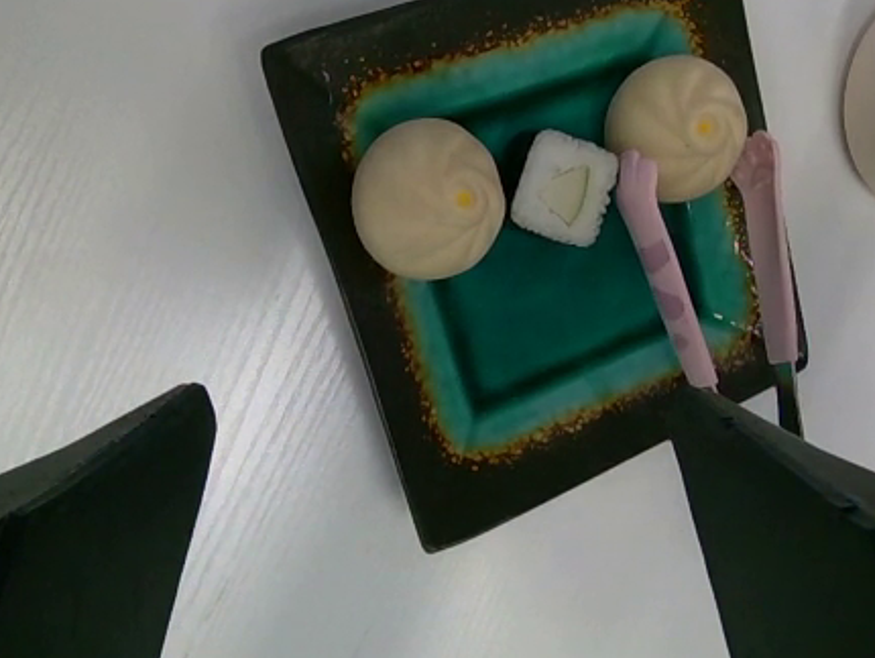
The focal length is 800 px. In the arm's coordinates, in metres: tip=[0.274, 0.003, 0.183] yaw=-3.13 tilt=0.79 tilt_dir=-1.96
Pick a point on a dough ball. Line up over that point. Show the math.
Dough ball: at (676, 129)
Spot straight below the gripper: (287, 289)
Error right in the image ~ 0.146 m
Error up in the image ~ 0.063 m
Image right, in the arm's axes = (cos(yaw), sin(yaw)) = (cos(-3.13), sin(-3.13)) = (-1.000, -0.012)
Image up, in the arm's axes = (-sin(yaw), cos(yaw)) = (0.012, -1.000)
Move = error right * image right + error up * image up = 0.146 * (-1.000, -0.012) + 0.063 * (0.012, -1.000) = (-0.145, -0.065) m
New position = tip + move = (0.274, 0.003) + (-0.145, -0.065) = (0.129, -0.062) m
Length of the move = sqrt((-0.145)**2 + (-0.065)**2) = 0.159 m
Lined up already (within 0.02 m)? 0.159 >= 0.02, so no
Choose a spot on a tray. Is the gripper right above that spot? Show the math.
Tray: at (458, 512)
Spot straight below the gripper: (287, 289)
Error right in the image ~ 0.064 m
Error up in the image ~ -0.092 m
Image right, in the arm's axes = (cos(yaw), sin(yaw)) = (cos(-3.13), sin(-3.13)) = (-1.000, -0.012)
Image up, in the arm's axes = (-sin(yaw), cos(yaw)) = (0.012, -1.000)
Move = error right * image right + error up * image up = 0.064 * (-1.000, -0.012) + (-0.092) * (0.012, -1.000) = (-0.065, 0.091) m
New position = tip + move = (0.274, 0.003) + (-0.065, 0.091) = (0.209, 0.094) m
Length of the move = sqrt((-0.065)**2 + 0.091**2) = 0.112 m
Lined up (within 0.02 m)? 0.112 >= 0.02, so no
